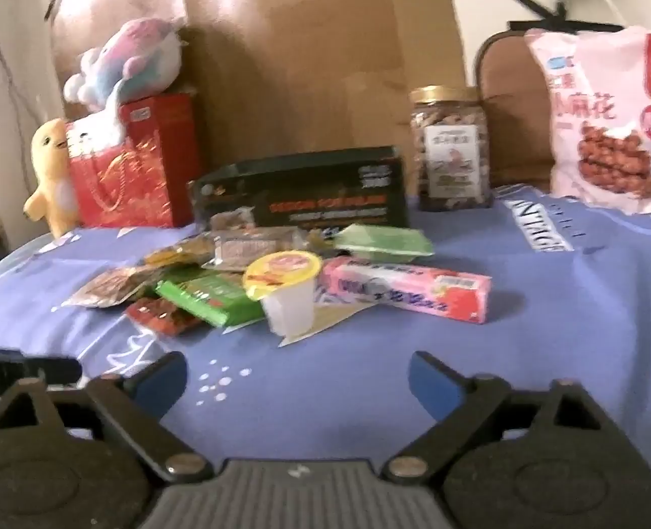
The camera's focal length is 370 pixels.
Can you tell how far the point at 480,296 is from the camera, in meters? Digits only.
0.211
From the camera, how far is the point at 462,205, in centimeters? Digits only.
42.9
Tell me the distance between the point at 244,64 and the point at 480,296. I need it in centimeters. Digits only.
48.5
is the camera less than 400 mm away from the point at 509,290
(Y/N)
Y.
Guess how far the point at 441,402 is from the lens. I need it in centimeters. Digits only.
9.6
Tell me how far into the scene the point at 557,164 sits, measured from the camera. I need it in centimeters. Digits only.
43.8
